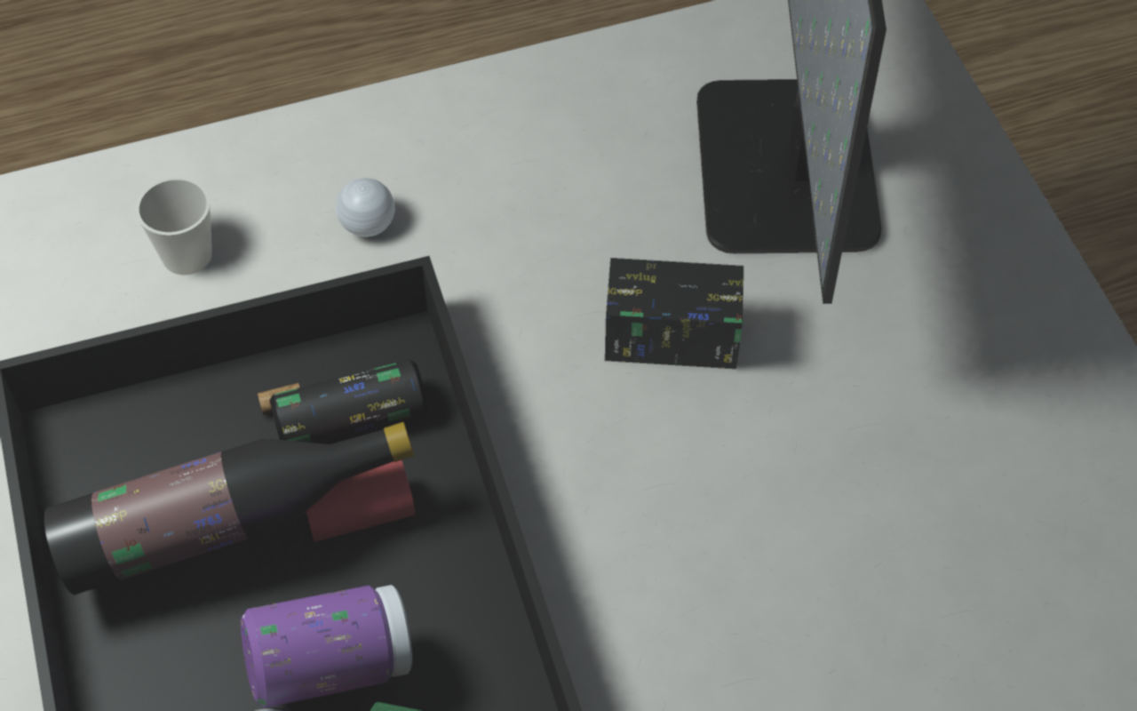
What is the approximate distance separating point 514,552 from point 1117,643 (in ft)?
1.68

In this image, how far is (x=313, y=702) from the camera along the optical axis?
4.943 feet

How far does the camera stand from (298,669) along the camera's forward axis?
4.658 feet

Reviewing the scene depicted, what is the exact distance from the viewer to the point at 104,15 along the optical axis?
9.206 feet

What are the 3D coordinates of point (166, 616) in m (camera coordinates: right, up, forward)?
(-0.340, -0.221, 1.551)

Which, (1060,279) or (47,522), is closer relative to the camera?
(47,522)

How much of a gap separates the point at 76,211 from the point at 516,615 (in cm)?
62.0

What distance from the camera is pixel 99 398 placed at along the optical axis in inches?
65.91

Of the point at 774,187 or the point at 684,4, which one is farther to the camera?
the point at 684,4

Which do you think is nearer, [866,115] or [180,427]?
[866,115]

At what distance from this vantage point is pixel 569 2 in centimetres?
282.0

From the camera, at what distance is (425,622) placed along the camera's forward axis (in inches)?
60.91

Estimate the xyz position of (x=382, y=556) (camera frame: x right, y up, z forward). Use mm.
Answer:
(-161, -174, 1582)

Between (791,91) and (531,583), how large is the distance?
649 mm

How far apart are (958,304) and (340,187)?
612 millimetres

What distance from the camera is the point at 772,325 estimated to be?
5.648ft

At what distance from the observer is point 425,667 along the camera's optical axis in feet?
5.00
